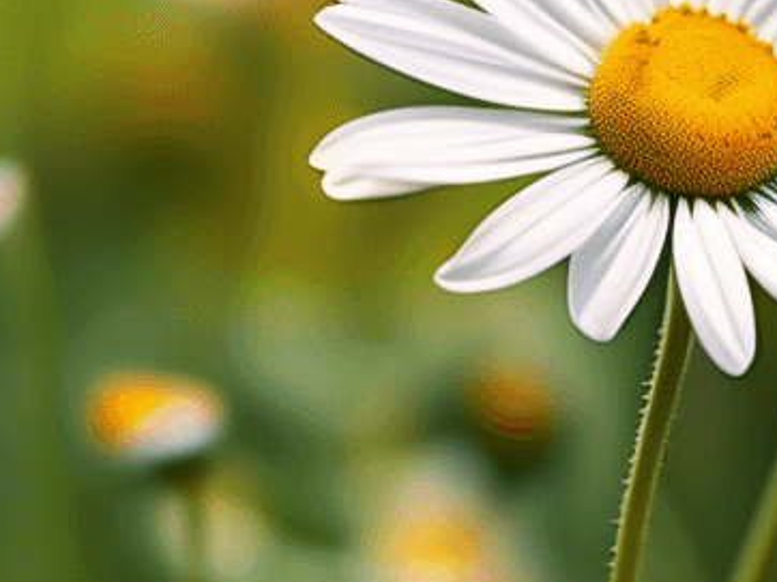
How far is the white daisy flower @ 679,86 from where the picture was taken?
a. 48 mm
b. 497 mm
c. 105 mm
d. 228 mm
d. 228 mm
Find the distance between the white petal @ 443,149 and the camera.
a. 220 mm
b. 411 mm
a. 220 mm
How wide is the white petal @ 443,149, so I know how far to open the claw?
5 mm
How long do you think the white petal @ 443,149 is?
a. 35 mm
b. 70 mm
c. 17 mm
c. 17 mm
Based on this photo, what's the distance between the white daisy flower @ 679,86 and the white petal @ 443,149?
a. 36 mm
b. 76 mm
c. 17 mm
c. 17 mm
